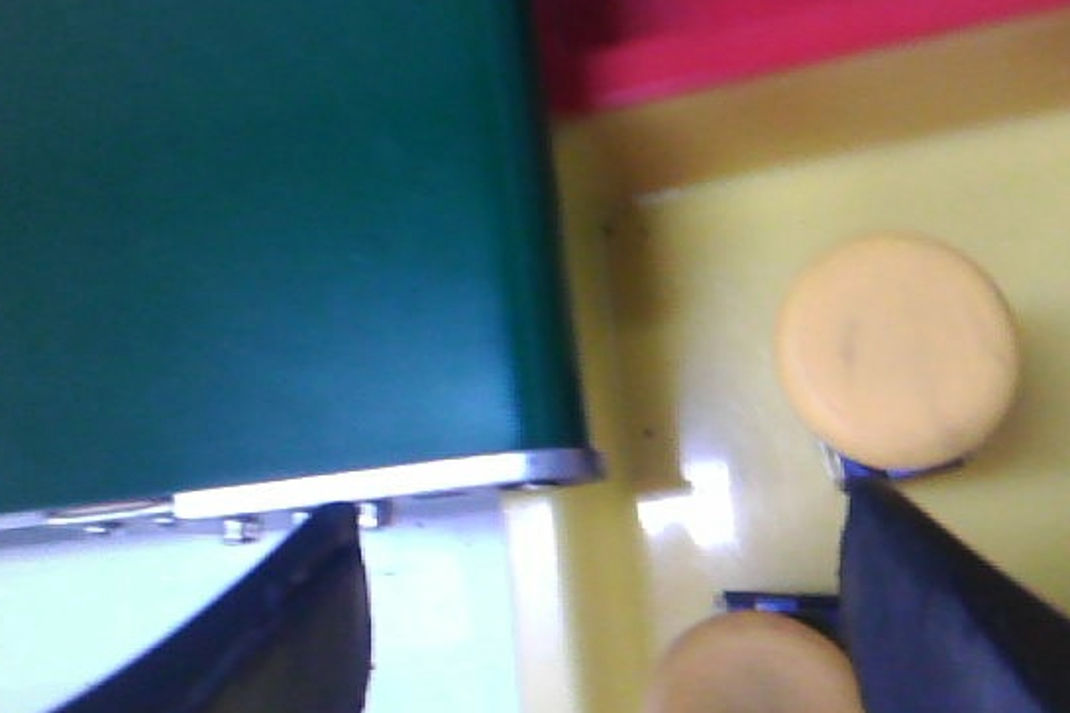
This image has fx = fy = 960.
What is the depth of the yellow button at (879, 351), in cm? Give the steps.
Actual size: about 3.6 cm
Edge pixels: (778, 351), (1017, 351)
Size in the image = 1017 - 778 = 239 px
Distance = focal length * actual size / size in the image = 960 * 3.6 / 239 = 14.5 cm
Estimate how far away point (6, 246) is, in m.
0.207
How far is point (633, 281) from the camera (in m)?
0.243
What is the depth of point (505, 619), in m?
0.236
